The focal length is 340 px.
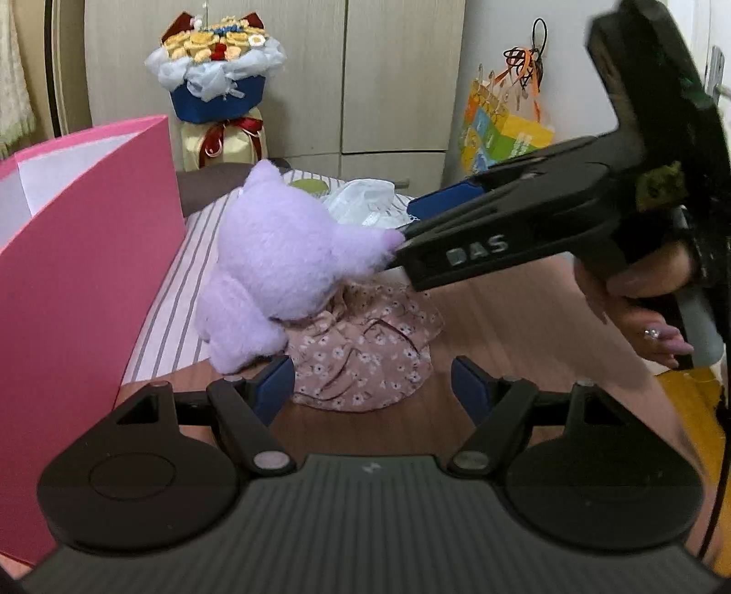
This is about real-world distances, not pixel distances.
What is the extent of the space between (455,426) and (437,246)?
9.6 centimetres

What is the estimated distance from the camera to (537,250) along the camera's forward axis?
108 mm

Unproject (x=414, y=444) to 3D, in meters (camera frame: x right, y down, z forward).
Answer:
(0.022, 0.079, 0.151)

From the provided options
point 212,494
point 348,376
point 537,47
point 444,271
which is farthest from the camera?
point 537,47

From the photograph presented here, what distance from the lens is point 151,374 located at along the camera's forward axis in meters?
0.163

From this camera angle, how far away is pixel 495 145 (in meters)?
0.584

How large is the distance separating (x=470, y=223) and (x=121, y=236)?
188mm

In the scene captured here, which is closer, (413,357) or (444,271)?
(444,271)

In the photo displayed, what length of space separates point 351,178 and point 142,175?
2.780ft

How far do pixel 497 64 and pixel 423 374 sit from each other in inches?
33.94

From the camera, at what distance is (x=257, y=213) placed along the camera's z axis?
0.162m

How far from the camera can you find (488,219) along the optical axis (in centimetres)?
11.3

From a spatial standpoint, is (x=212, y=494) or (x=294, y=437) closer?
(x=212, y=494)

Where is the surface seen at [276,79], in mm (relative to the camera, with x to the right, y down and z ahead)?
(-238, -519, 739)

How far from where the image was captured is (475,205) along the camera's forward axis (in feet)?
0.424

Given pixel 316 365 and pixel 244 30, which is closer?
pixel 316 365

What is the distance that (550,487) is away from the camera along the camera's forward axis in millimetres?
48

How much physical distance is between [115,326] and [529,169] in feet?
0.808

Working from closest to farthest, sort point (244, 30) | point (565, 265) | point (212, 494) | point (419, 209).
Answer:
point (212, 494)
point (419, 209)
point (565, 265)
point (244, 30)

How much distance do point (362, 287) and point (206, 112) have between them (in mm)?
565

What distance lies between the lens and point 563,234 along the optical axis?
102 millimetres

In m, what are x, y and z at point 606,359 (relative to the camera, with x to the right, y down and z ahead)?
(0.176, 0.057, 0.203)

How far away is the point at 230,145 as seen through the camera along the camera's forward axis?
2.043ft
